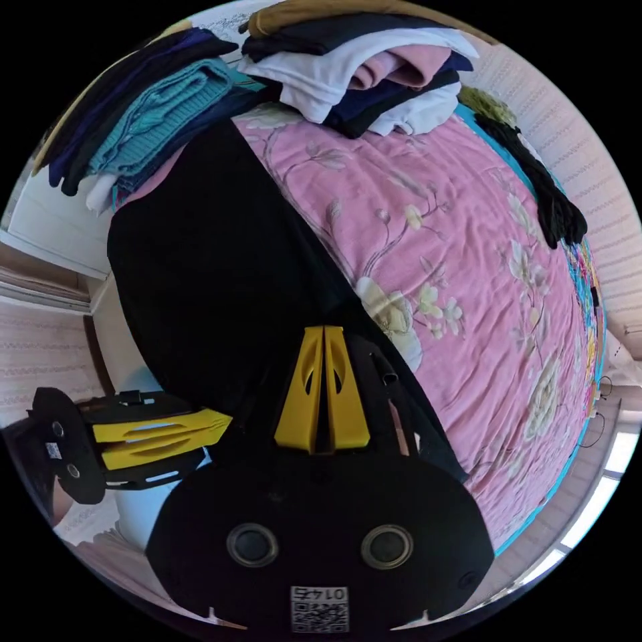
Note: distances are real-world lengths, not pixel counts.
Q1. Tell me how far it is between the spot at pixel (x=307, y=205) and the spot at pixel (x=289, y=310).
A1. roughly 4.3 inches

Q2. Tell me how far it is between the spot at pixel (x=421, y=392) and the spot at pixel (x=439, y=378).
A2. roughly 1.1 inches

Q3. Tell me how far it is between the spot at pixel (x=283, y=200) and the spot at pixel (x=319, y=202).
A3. roughly 1.5 inches

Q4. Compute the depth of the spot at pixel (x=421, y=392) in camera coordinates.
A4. roughly 6.3 inches

